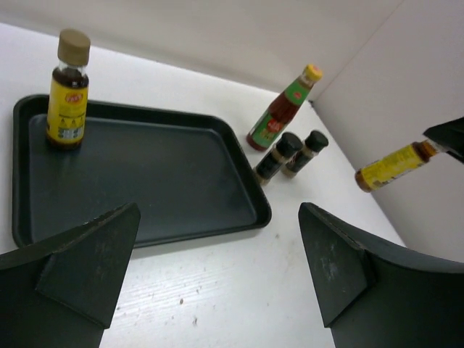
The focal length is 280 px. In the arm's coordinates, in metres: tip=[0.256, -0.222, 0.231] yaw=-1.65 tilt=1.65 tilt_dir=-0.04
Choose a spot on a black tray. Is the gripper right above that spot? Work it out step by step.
Black tray: pixel (179, 164)
Where the gripper would land: (119, 325)
Offset right in the image ≈ 0.030 m
Offset up in the image ≈ 0.243 m
Image right, in the arm's axes = (cos(yaw), sin(yaw)) = (cos(-1.65), sin(-1.65)) = (-0.079, -0.997)
Image up, in the arm's axes = (-sin(yaw), cos(yaw)) = (0.997, -0.079)
Move = offset right × image right + offset up × image up = 0.030 × (-0.079, -0.997) + 0.243 × (0.997, -0.079) = (0.240, -0.049) m
Goal = tip + move = (0.256, -0.222) + (0.240, -0.049) = (0.496, -0.271) m
Distance to move = √(0.240² + (-0.049)²) = 0.245 m
Lined up (within 0.02 m)? 0.245 ≥ 0.02, so no
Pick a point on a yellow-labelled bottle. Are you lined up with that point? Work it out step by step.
Yellow-labelled bottle: pixel (69, 79)
Where the gripper would land: (119, 325)
Offset right in the image ≈ -0.135 m
Offset up in the image ≈ 0.196 m
Image right, in the arm's axes = (cos(yaw), sin(yaw)) = (cos(-1.65), sin(-1.65)) = (-0.079, -0.997)
Image up, in the arm's axes = (-sin(yaw), cos(yaw)) = (0.997, -0.079)
Move = offset right × image right + offset up × image up = -0.135 × (-0.079, -0.997) + 0.196 × (0.997, -0.079) = (0.206, 0.119) m
Goal = tip + move = (0.256, -0.222) + (0.206, 0.119) = (0.462, -0.103) m
Distance to move = √(0.206² + 0.119²) = 0.238 m
Lined up (within 0.02 m)? 0.238 ≥ 0.02, so no
